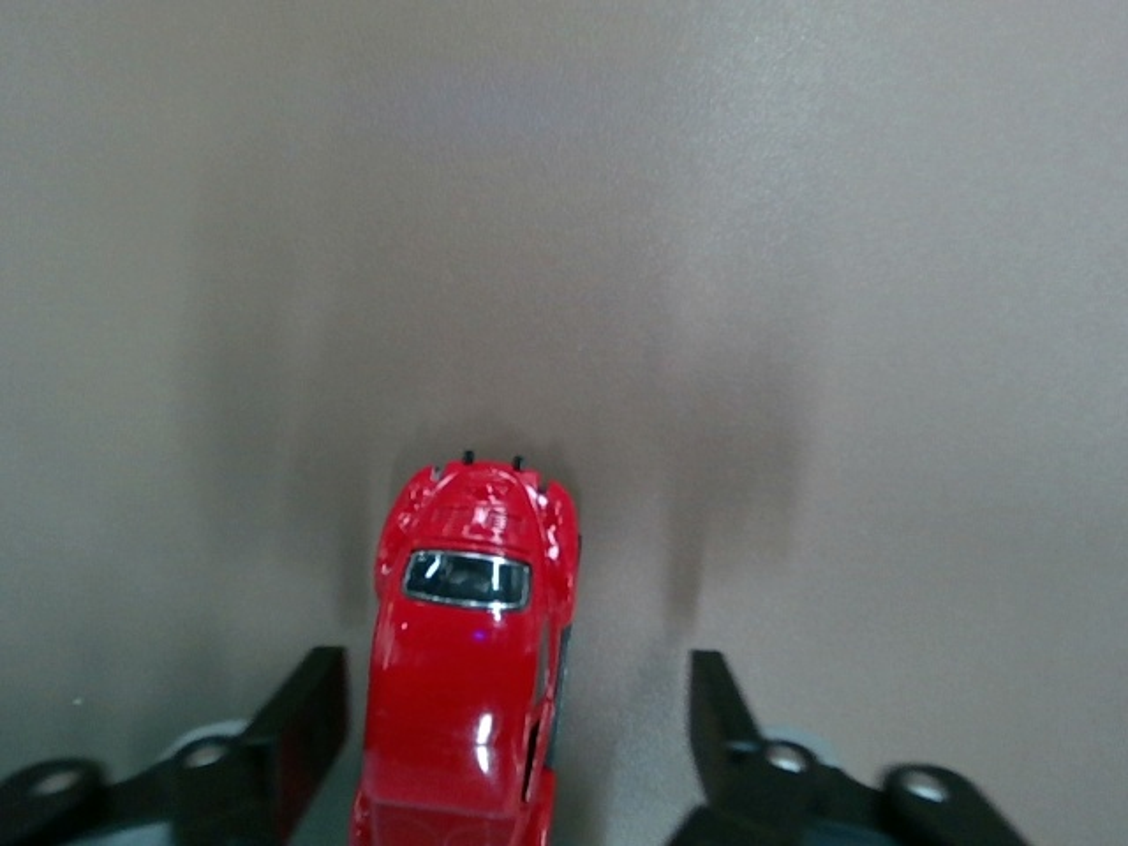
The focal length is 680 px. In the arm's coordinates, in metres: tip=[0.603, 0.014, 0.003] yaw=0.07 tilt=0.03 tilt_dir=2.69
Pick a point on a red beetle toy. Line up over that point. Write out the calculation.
Red beetle toy: at (467, 679)
Spot straight below the gripper: (523, 674)
Error right in the picture ≈ -0.006 m
Error up in the picture ≈ 0.017 m
Picture right, in the arm's axes = (cos(yaw), sin(yaw)) = (cos(0.07), sin(0.07)) = (0.998, 0.070)
Picture up, in the arm's axes = (-sin(yaw), cos(yaw)) = (-0.070, 0.998)
Move = error right × picture right + error up × picture up = -0.006 × (0.998, 0.070) + 0.017 × (-0.070, 0.998) = (-0.007, 0.017) m
Goal = tip + move = (0.603, 0.014) + (-0.007, 0.017) = (0.596, 0.031) m
Distance to move = √((-0.007)² + 0.017²) = 0.018 m
Lined up already (within 0.02 m)? 0.018 < 0.02, so yes
